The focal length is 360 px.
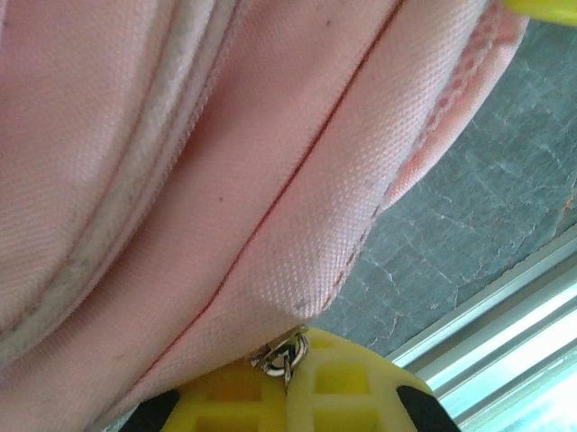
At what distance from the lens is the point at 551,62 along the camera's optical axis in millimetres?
181

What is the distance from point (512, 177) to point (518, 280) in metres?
0.06

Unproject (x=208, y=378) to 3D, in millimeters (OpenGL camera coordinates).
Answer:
(-14, -31, -67)

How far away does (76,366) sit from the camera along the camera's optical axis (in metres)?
0.06

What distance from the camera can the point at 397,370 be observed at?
69mm

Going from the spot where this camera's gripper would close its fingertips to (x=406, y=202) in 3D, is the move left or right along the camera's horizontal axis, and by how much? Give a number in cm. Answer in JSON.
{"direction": "right", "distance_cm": 6.3}

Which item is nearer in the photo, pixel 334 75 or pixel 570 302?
pixel 334 75

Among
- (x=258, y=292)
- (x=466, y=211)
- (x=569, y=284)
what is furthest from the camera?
(x=569, y=284)

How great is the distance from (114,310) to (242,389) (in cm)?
2.7

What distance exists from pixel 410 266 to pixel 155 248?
164 millimetres

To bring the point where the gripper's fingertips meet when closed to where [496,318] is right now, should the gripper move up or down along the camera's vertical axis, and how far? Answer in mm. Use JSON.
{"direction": "down", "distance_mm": 27}

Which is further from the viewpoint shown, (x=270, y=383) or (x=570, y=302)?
(x=570, y=302)

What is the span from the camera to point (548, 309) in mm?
222

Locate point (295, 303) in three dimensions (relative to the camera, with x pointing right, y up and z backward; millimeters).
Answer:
(2, -14, -59)

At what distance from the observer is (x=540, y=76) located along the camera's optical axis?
18.2 cm

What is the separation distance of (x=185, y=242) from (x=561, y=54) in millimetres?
218

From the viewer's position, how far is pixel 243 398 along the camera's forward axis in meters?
0.06

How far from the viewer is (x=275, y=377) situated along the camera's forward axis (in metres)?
0.07

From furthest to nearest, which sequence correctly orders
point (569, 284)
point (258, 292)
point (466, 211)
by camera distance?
point (569, 284)
point (466, 211)
point (258, 292)

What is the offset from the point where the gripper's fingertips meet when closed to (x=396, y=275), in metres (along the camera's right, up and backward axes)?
(0.061, 0.002, -0.103)

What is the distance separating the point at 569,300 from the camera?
0.733 ft

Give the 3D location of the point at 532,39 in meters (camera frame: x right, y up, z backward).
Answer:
(0.124, 0.089, -0.176)

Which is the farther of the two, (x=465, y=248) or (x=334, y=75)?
(x=465, y=248)

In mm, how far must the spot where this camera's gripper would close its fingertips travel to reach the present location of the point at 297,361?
22

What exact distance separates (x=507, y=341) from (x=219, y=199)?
23.7cm

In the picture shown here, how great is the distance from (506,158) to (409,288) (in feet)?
0.29

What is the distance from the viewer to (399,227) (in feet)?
0.62
